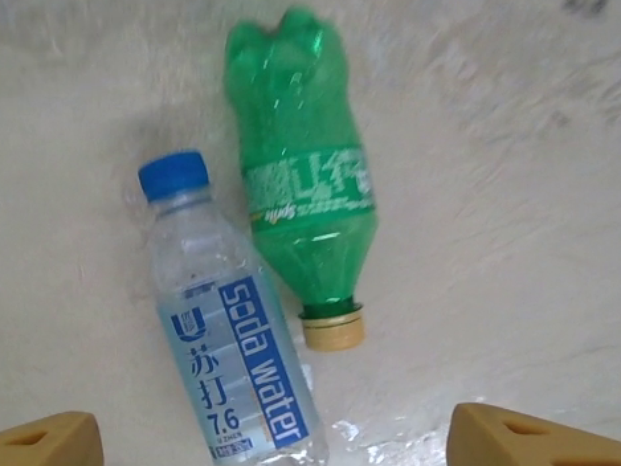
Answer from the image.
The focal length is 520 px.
From where this photo was taken, how far away is the blue cap seen at <175, 175>, in millimeters?

234

I need to know which is nearer the camera, the surface at <478, 429> or the surface at <82, 86>.

surface at <478, 429>

The yellow cap seen at <334, 330>: more than 170 millimetres from the lens or not?

Yep

Does the surface at <611, 160> sit beyond the 700 millimetres mark from the camera?

Nope

